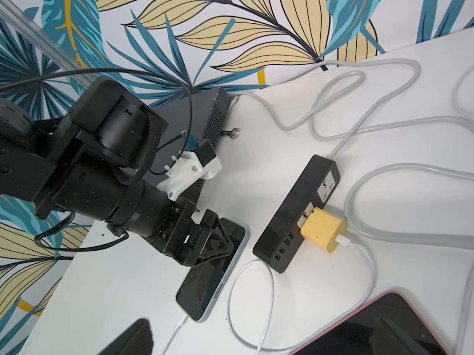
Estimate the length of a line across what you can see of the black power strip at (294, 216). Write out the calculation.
Real size ≈ 15.3 cm
Edges: (266, 263), (330, 159)
Size in pixels = √((330 − 266)² + (263 − 159)²) = 122 px
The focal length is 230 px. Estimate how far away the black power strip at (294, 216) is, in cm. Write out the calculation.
Depth = focal length × real size ÷ size in pixels = 230 × 15.3 ÷ 122 = 28.8 cm
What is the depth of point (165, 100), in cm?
69.9
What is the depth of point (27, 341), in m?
0.518
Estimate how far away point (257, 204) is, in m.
0.395
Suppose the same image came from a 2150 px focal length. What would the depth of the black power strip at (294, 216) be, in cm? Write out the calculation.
Depth = focal length × real size ÷ size in pixels = 2150 × 15.3 ÷ 122 = 269.6 cm
